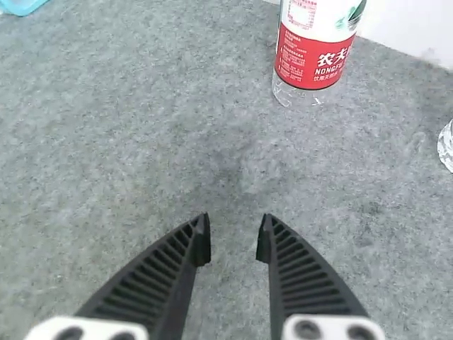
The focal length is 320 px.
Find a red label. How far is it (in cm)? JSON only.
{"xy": [308, 64], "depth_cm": 25.3}
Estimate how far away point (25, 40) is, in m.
0.374
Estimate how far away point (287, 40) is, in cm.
24.8
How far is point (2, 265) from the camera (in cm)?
25.0
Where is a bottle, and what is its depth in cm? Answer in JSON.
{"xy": [316, 28], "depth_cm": 22.6}
